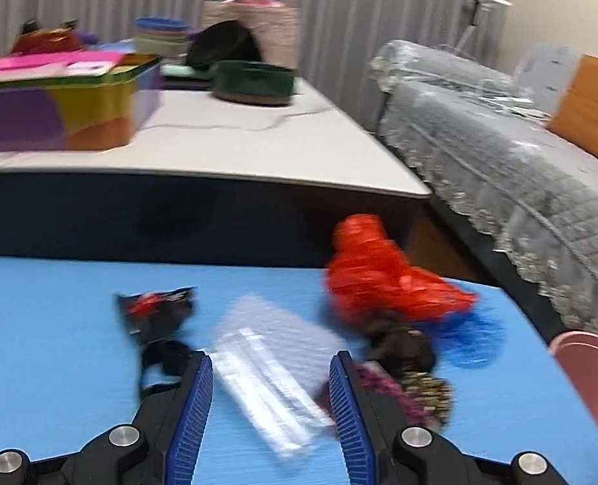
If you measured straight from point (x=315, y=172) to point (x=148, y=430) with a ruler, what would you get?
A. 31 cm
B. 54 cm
A. 31 cm
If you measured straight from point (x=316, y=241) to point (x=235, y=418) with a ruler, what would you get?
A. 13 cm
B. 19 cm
B. 19 cm
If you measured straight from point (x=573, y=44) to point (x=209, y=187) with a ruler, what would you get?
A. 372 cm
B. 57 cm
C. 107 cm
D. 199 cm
D. 199 cm
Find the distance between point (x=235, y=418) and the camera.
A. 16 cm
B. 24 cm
B. 24 cm
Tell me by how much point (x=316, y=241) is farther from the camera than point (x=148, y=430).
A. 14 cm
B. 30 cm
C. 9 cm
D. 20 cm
B. 30 cm
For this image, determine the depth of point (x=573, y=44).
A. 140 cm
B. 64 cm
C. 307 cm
A. 140 cm
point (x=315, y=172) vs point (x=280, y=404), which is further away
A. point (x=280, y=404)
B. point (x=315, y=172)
B. point (x=315, y=172)
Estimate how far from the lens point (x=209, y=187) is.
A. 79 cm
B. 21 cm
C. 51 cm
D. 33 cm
D. 33 cm
